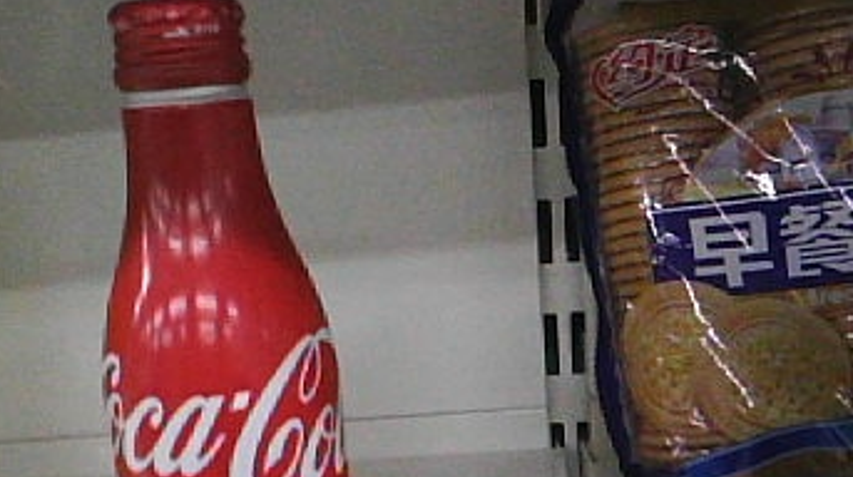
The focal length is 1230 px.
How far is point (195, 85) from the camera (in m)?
0.24
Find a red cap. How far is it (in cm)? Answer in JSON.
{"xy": [172, 40], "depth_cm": 24.2}
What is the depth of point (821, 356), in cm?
41.8
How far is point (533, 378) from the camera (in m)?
0.54
